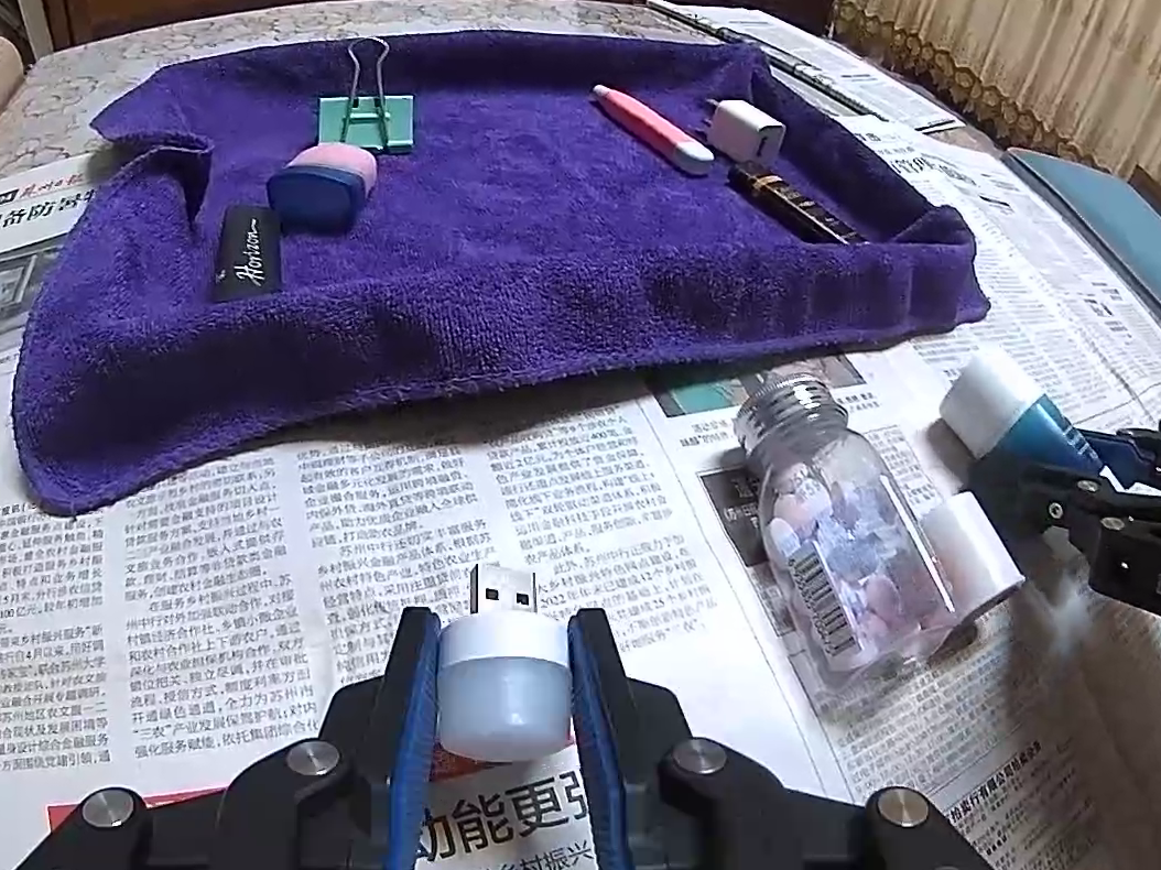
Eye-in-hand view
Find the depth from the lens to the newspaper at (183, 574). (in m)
0.150 metres

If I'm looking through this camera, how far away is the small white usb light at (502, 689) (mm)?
102 millimetres

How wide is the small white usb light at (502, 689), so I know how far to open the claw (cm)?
2.1 centimetres

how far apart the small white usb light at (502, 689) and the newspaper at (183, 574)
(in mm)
91 millimetres

